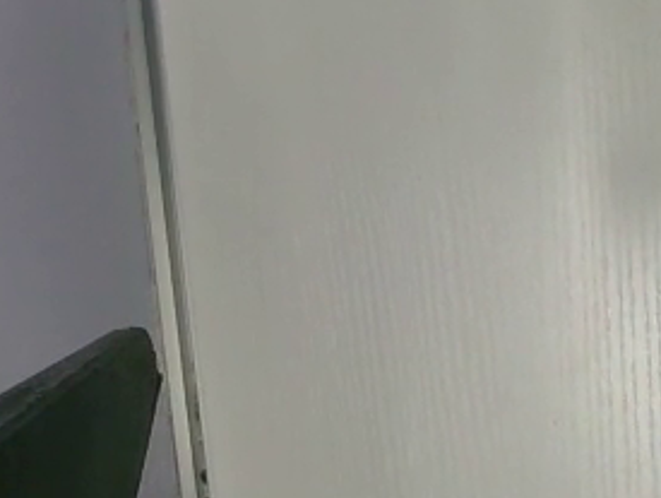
Give the depth of the surface at (179, 395) relative to the camera.
19.7 in.
Please compute the straight-line distance between the surface at (32, 97) and the surface at (621, 179).
10.6 in.
From the camera's point of view, is the surface at (32, 97) or the surface at (515, 220) farther away?
The surface at (32, 97).
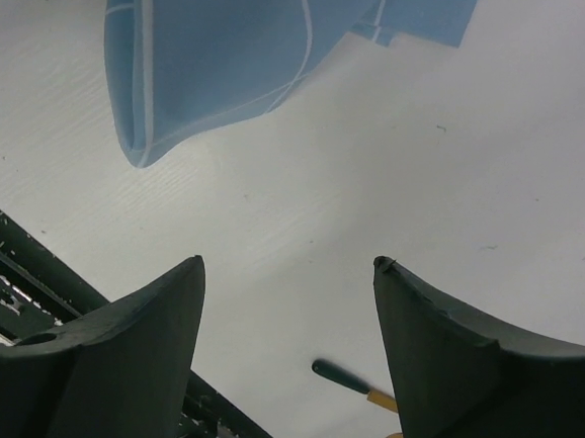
Give the depth of the surface at (321, 236) relative to the camera.
13.1 in.
Please compute the straight-line distance between the surface at (340, 309) and the surface at (316, 118).
7.3 in.
From the camera's point of view, is the surface at (331, 149) or the surface at (535, 320) farther away?
The surface at (535, 320).
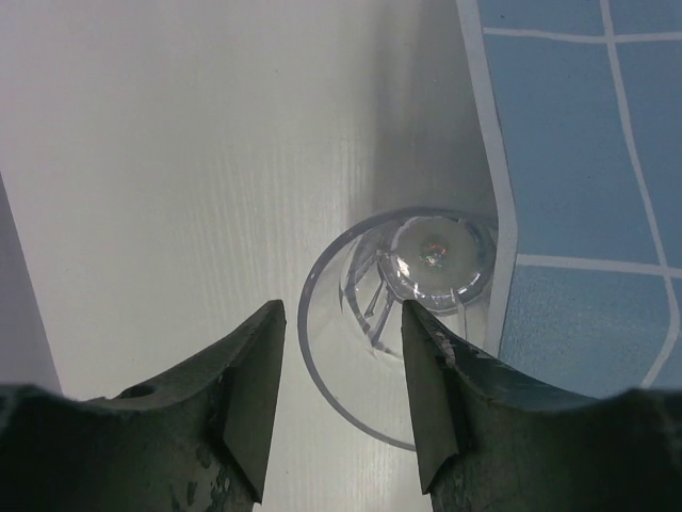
Give the depth of the surface at (82, 341) relative to the camera.
11.0 in.
Please compute the straight-line distance between the surface at (467, 285) and the surface at (250, 474).
5.7 in.
From the camera's point of view, is the surface at (60, 354) or the surface at (250, 474) farther away?
The surface at (60, 354).
